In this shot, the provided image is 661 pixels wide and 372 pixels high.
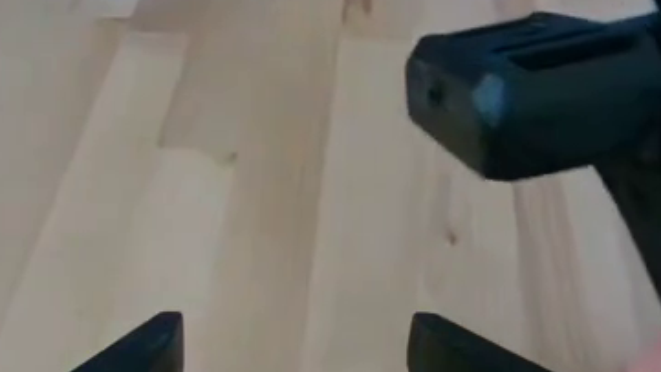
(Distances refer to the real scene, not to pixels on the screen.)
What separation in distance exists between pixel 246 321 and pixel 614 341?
15.7cm

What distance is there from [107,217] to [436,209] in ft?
0.551

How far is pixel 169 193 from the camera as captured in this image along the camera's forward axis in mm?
307

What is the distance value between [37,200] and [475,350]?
0.913 feet

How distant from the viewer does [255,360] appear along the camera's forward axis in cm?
25.1

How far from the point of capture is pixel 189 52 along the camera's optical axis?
0.377 meters

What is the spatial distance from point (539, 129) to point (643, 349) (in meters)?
0.189

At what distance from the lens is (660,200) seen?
0.511 feet

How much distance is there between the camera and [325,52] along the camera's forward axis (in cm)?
37.8

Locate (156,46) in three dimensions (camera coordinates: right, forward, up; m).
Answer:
(-0.113, 0.381, 0.090)

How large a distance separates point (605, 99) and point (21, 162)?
0.988 ft

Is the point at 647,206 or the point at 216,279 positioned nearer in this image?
the point at 647,206

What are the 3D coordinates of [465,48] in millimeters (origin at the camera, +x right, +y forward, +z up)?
(26, 127, 27)

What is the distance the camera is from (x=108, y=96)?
352 millimetres

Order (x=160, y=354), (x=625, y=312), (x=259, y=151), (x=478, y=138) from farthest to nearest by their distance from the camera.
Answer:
(x=259, y=151)
(x=625, y=312)
(x=478, y=138)
(x=160, y=354)

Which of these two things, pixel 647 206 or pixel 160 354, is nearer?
pixel 160 354

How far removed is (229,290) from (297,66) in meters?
0.157

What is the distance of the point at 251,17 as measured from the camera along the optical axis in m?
0.400

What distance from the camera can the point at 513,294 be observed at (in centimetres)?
27.6

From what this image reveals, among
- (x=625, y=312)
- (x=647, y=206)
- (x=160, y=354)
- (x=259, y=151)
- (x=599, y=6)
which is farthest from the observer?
(x=599, y=6)

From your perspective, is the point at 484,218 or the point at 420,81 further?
the point at 484,218

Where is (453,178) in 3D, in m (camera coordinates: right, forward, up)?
(0.061, 0.318, 0.003)

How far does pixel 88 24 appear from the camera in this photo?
1.295 ft
